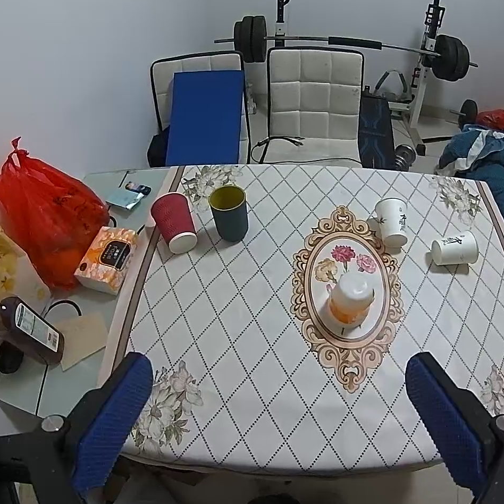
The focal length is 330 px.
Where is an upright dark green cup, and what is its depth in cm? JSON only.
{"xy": [228, 212], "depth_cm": 61.6}
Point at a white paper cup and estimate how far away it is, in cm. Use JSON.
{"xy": [393, 221], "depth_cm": 64.0}
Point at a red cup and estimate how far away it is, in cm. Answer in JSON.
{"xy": [174, 222], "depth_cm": 64.2}
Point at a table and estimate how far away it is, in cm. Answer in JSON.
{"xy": [253, 325], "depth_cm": 57.4}
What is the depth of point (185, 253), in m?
0.671
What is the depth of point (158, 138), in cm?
131.1
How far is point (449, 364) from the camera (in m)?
0.513
